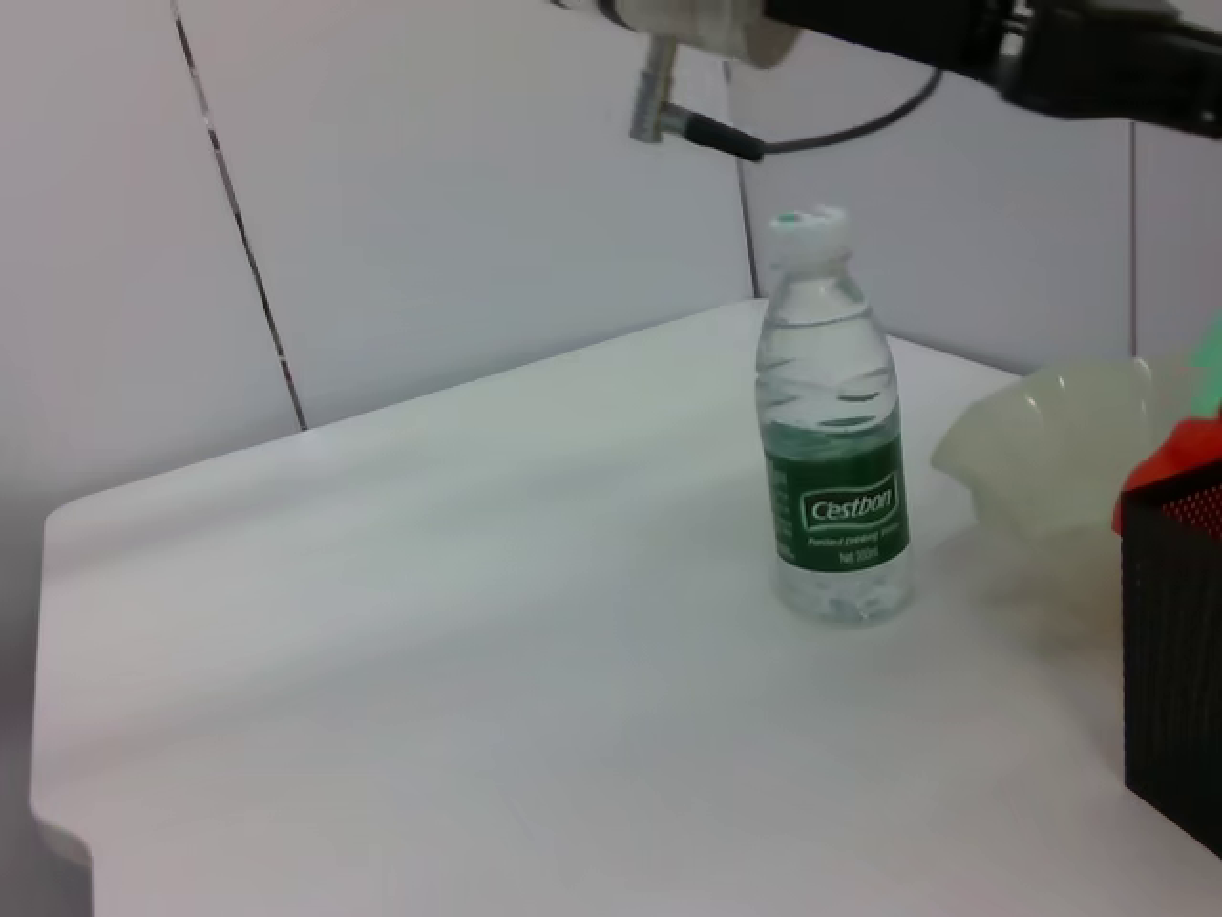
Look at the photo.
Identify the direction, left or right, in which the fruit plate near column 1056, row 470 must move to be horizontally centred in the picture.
left
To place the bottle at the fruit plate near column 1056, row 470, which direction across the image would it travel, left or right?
right
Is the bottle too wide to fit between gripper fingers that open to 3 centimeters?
yes
